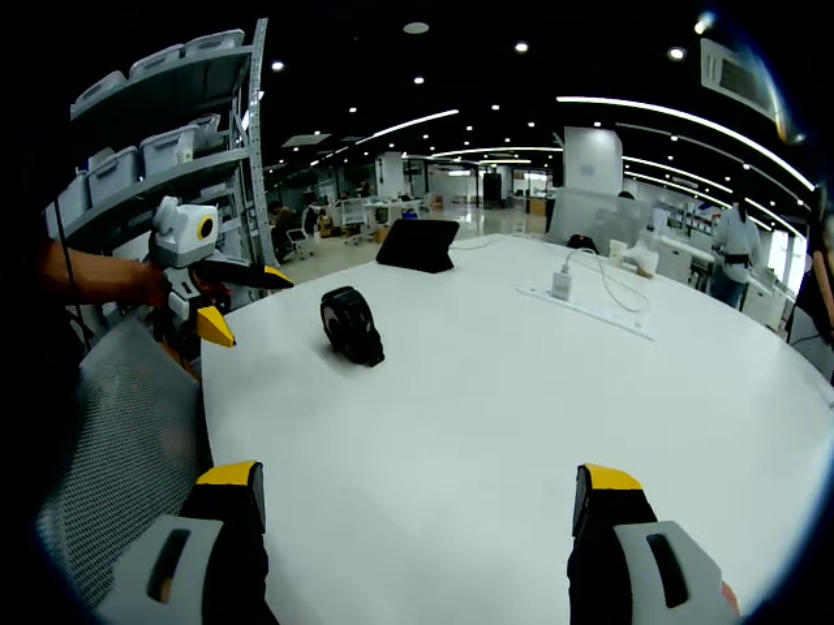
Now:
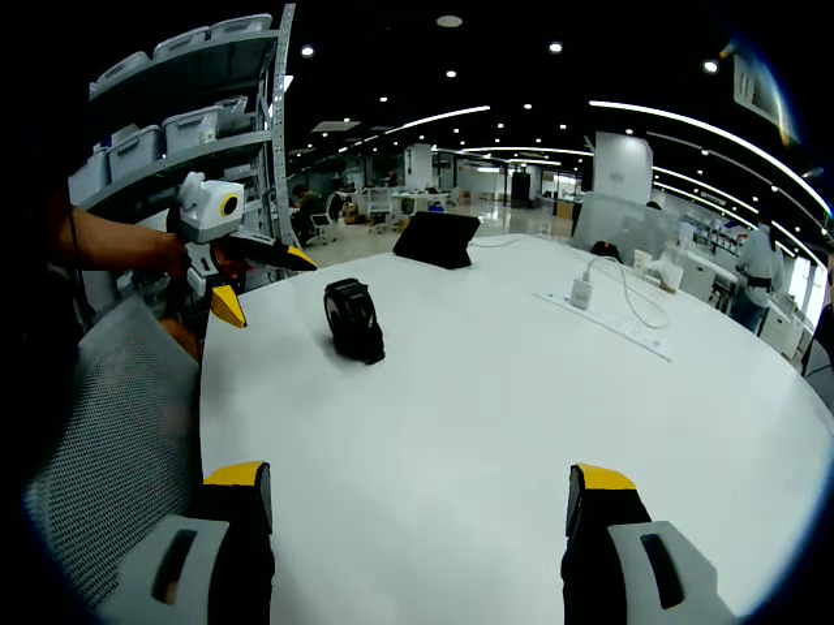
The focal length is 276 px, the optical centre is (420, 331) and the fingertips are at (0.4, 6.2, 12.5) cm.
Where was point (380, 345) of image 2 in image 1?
[380, 348]
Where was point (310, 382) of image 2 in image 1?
[310, 390]
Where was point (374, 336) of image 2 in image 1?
[373, 340]
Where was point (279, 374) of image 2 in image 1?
[281, 384]
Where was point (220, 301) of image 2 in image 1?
[207, 322]
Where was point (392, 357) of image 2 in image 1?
[390, 360]
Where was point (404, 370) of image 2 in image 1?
[402, 372]
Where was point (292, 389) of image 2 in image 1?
[296, 397]
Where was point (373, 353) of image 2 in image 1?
[373, 356]
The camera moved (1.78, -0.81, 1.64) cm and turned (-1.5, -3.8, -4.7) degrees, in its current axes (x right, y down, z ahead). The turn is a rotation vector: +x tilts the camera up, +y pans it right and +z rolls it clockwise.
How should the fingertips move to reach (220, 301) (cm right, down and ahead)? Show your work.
In image 1: (207, 322)
Lens distortion: too large to triangulate
Estimated depth ≈ 22.6 cm
Right of the camera ≈ -20.2 cm
Down from the camera ≈ -3.1 cm
From the fingertips = (right, down, depth) - fingertips = (-20.2, -3.1, 22.6) - (0.4, 6.2, 12.5) = (-20.6, -9.3, 10.1) cm
Between the fingers? no
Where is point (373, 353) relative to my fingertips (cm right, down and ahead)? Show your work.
In image 1: (373, 356)
Lens distortion: small
Without the rotation = (373, 356) rotated by (1.5, 3.8, 4.7) degrees = (390, 345)
Shift in x = 390 - 373 = 17 px
Pixels from centre = 390 - 420 = -30 px
Depth = (focal length × move right - pixels from centre × move ahead) / shift = (276 × 1.78 - (-30) × 1.64) / 17 = (491.28 - (-49.2)) / 17 = 540.48 / 17 = 31.8 cm
Right of the camera = (x - centre x) × depth / focal length = (373 - 420) × 31.8 / 276 = -5.4 cm
Down from the camera = (y - centre y) × depth / focal length = (353 - 331) × 31.8 / 276 = 2.5 cm
From the fingertips = (right, down, depth) - fingertips = (-5.4, 2.5, 31.8) - (0.4, 6.2, 12.5) = (-5.8, -3.7, 19.3) cm
Between the fingers? no
